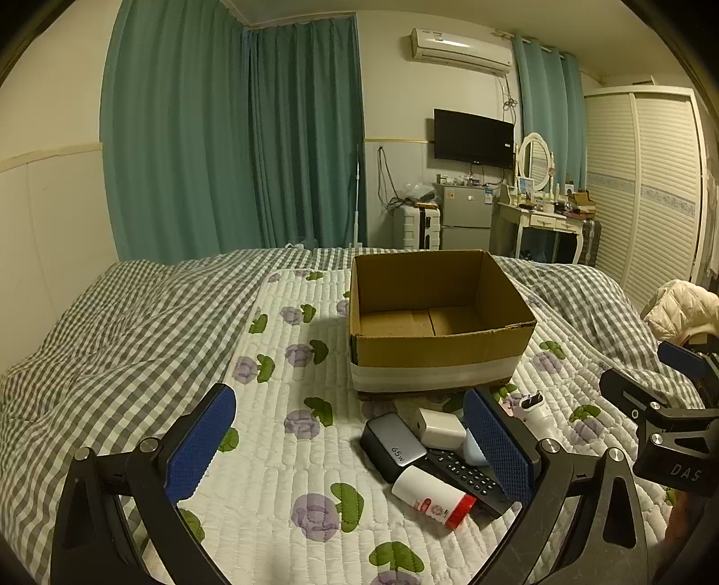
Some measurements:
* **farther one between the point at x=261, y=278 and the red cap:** The point at x=261, y=278.
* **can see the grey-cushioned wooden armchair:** 0.
